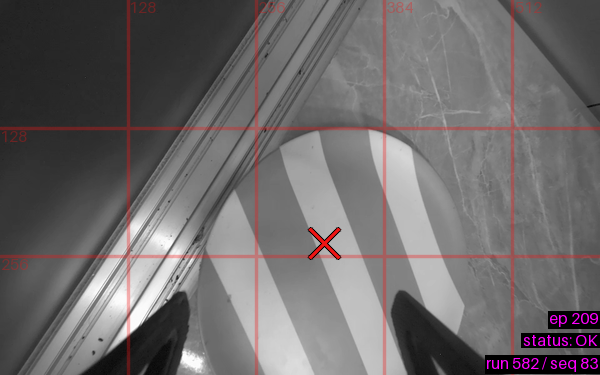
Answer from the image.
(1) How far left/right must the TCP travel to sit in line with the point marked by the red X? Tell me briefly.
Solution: About 21 millimeters right.
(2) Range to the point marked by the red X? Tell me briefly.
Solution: I'd say 146 millimeters.
